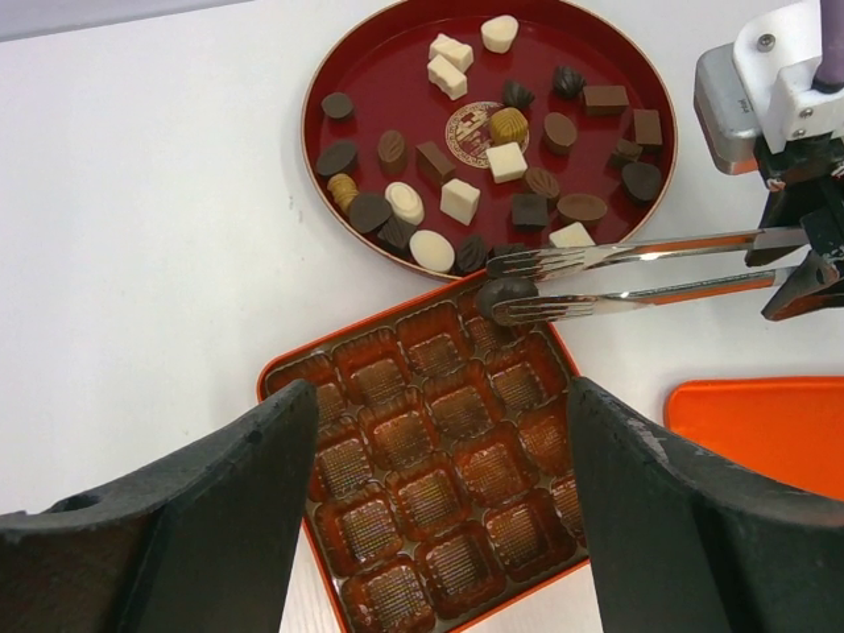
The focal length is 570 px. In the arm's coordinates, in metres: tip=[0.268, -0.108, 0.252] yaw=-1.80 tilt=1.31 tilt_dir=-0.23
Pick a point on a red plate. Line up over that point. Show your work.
Red plate: pixel (375, 65)
Going straight down, the gripper lands at: (447, 493)
Offset right in the image ≈ -0.062 m
Offset up in the image ≈ 0.370 m
Image right, in the arm's axes = (cos(yaw), sin(yaw)) = (cos(-1.80), sin(-1.80)) = (-0.227, -0.974)
Image up, in the arm's axes = (-sin(yaw), cos(yaw)) = (0.974, -0.227)
Move = offset right × image right + offset up × image up = -0.062 × (-0.227, -0.974) + 0.370 × (0.974, -0.227) = (0.374, -0.024) m
Target = tip + move = (0.268, -0.108) + (0.374, -0.024) = (0.642, -0.132) m
Distance to move = √(0.374² + (-0.024)²) = 0.375 m
Lined up already (within 0.02 m)? 0.375 ≥ 0.02, so no
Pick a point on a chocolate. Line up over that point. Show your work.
Chocolate: pixel (391, 145)
Going straight down, the gripper lands at: (447, 493)
Offset right in the image ≈ -0.043 m
Offset up in the image ≈ 0.270 m
Image right, in the arm's axes = (cos(yaw), sin(yaw)) = (cos(-1.80), sin(-1.80)) = (-0.227, -0.974)
Image up, in the arm's axes = (-sin(yaw), cos(yaw)) = (0.974, -0.227)
Move = offset right × image right + offset up × image up = -0.043 × (-0.227, -0.974) + 0.270 × (0.974, -0.227) = (0.273, -0.019) m
Target = tip + move = (0.268, -0.108) + (0.273, -0.019) = (0.541, -0.127) m
Distance to move = √(0.273² + (-0.019)²) = 0.274 m
Lined up already (within 0.02 m)? 0.274 ≥ 0.02, so no
